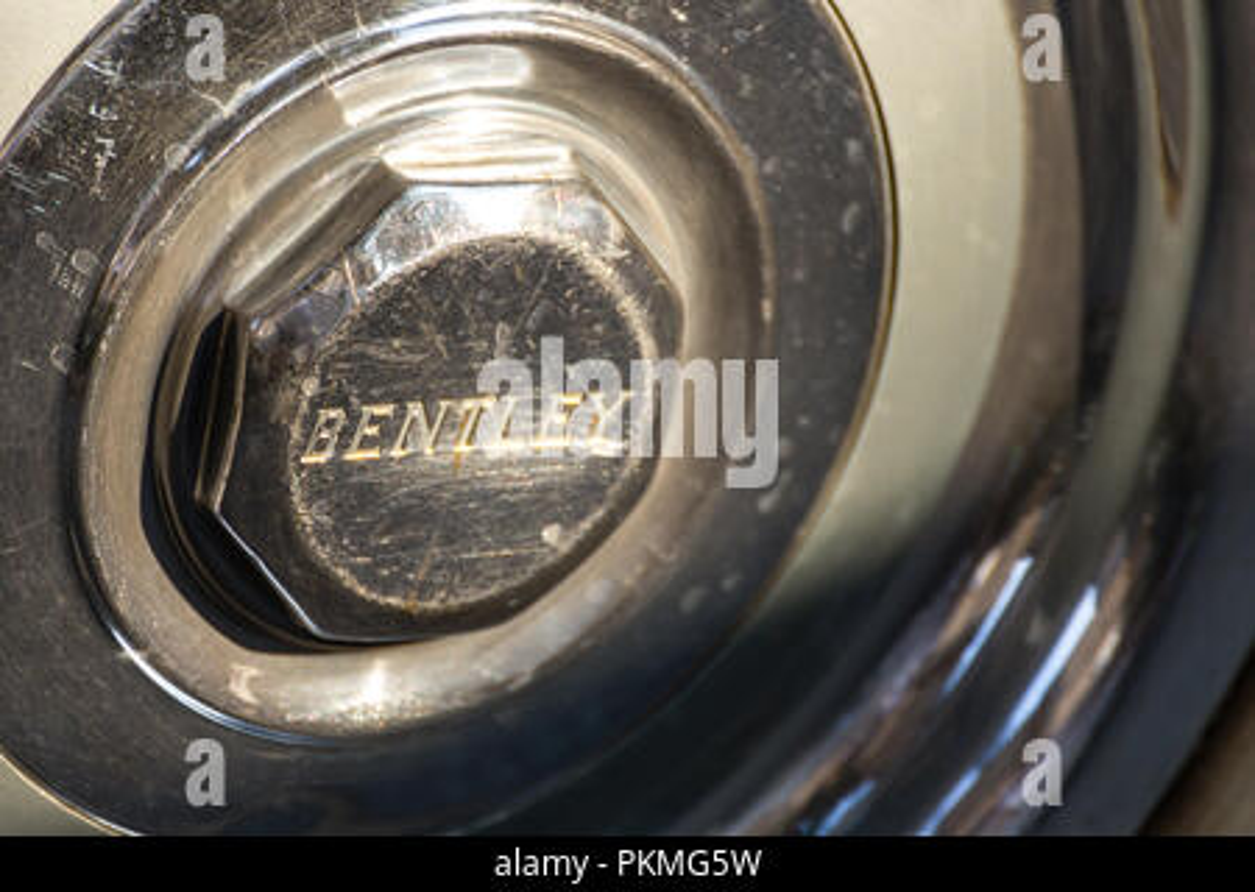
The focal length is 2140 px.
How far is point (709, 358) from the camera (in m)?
0.333
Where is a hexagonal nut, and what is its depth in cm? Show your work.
Position in the image: (411, 408)
Opposite edges: (277, 592), (606, 202)
Apparent size = √((606 − 277)² + (592 − 202)²) = 510 px
True size ≈ 7.4 cm
Depth = focal length × true size / apparent size = 2140 × 7.4 / 510 = 31.1 cm
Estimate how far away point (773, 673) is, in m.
0.356
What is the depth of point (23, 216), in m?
0.280
